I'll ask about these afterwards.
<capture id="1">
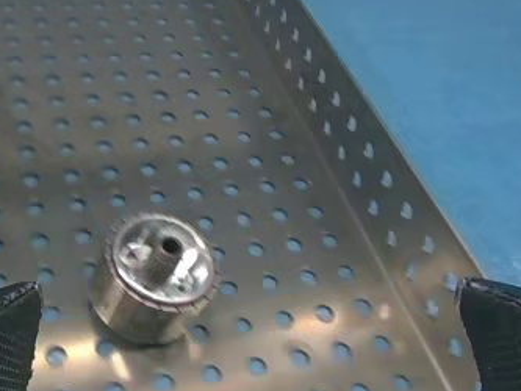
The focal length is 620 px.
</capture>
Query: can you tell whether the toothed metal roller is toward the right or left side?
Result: Left
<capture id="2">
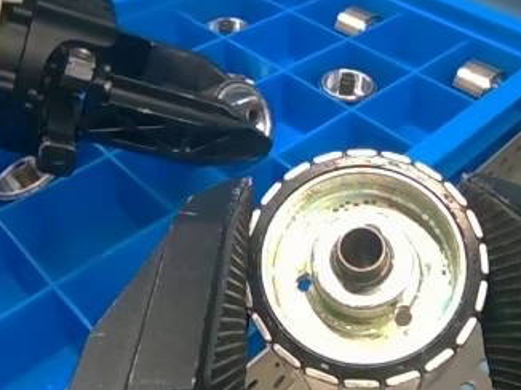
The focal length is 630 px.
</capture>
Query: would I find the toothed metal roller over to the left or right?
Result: Right
